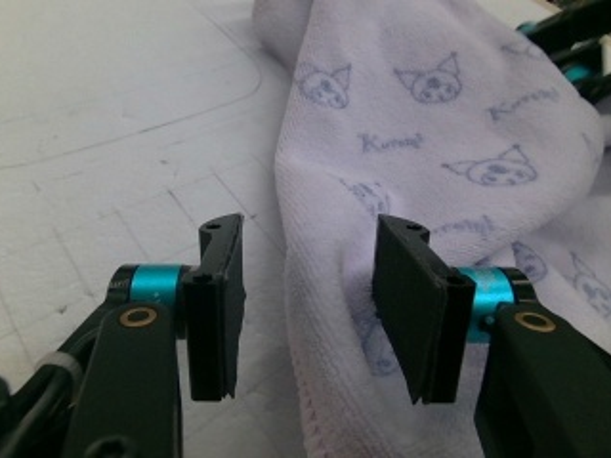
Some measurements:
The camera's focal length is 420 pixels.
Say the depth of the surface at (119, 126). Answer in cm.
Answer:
15.6 centimetres
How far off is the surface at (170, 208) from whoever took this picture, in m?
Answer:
0.140 metres
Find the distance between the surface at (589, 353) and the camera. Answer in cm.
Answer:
6.5 centimetres
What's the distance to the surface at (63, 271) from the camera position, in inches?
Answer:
4.5 inches
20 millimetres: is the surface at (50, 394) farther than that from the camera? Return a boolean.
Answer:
true
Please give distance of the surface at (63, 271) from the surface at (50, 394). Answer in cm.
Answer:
6.8 centimetres
